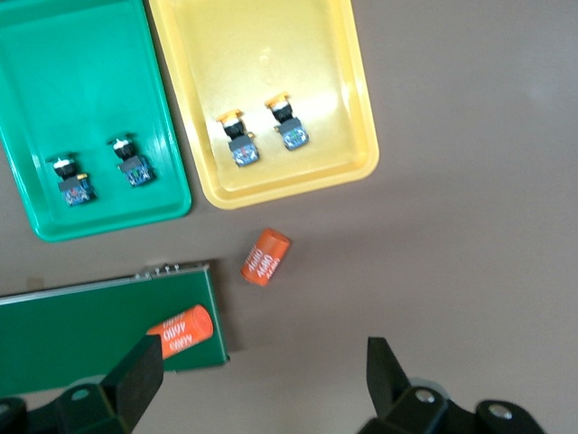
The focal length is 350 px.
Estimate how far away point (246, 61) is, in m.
0.509
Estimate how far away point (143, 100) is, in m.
0.520
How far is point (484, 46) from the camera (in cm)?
50.4
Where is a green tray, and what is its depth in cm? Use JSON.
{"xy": [81, 83], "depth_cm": 51.5}
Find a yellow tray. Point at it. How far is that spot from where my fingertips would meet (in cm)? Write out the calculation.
Where the fingertips would meet: at (268, 345), depth ≈ 16.4 cm
Yellow tray: at (236, 53), depth ≈ 50.7 cm
Forward = object depth − fingertip depth = 50.7 − 16.4 = 34.3 cm
Right of the fingertips ≈ -7.0 cm
Down from the fingertips ≈ -29.9 cm
Distance = √(forward² + right² + down²) = √(34.3² + (-7.0)² + (-29.9)²) = 46.0 cm
